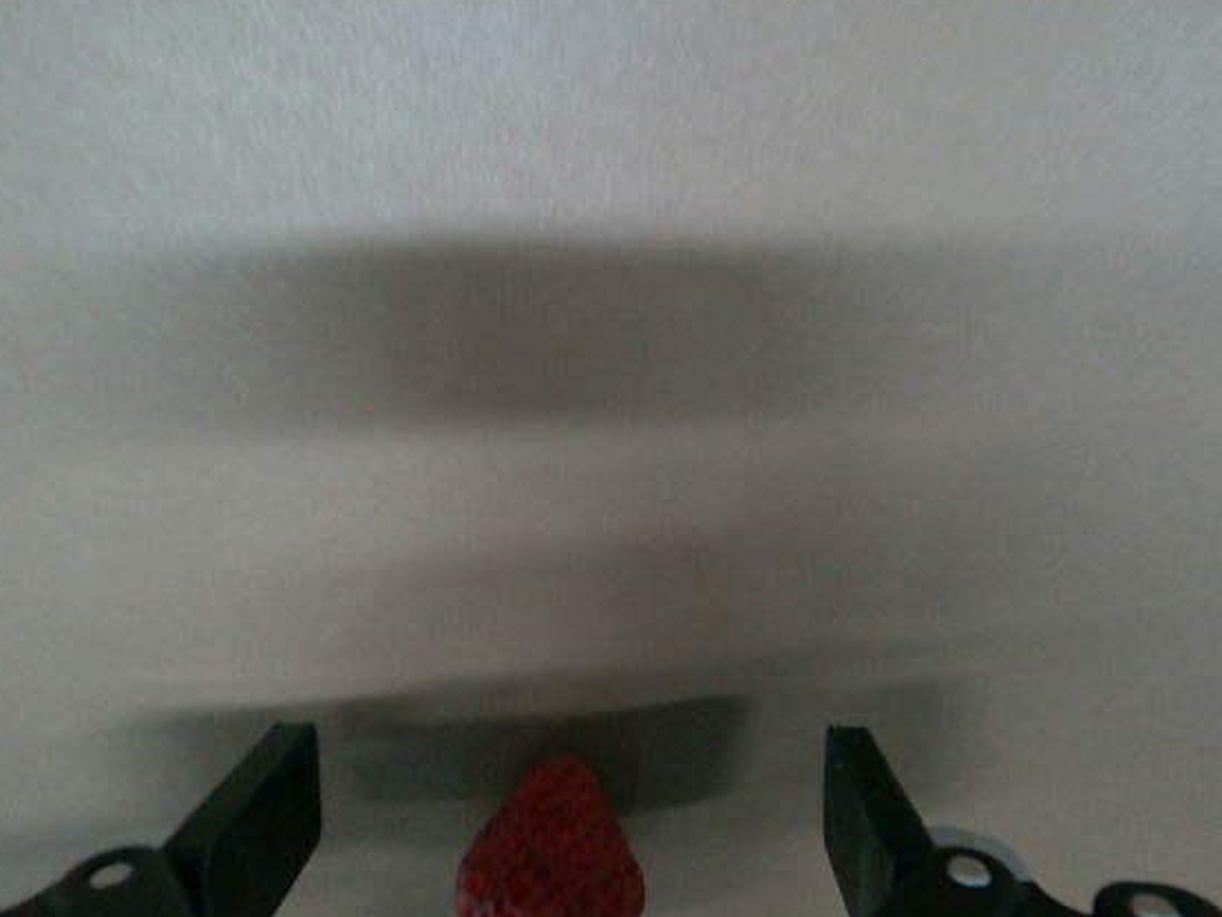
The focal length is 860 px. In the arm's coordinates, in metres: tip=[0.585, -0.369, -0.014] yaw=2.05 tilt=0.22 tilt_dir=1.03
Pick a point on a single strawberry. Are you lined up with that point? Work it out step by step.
Single strawberry: at (551, 882)
Going straight down, the gripper lands at: (574, 744)
Error right in the picture ≈ -0.005 m
Error up in the picture ≈ -0.006 m
Picture right, in the arm's axes = (cos(yaw), sin(yaw)) = (cos(2.05), sin(2.05)) = (-0.461, 0.887)
Picture up, in the arm's axes = (-sin(yaw), cos(yaw)) = (-0.887, -0.461)
Move = error right × picture right + error up × picture up = -0.005 × (-0.461, 0.887) + (-0.006) × (-0.887, -0.461) = (0.008, -0.002) m
Goal = tip + move = (0.585, -0.369) + (0.008, -0.002) = (0.593, -0.371) m
Length of the move = √(0.008² + (-0.002)²) = 0.008 m
Lined up (within 0.02 m)? 0.008 < 0.02, so yes
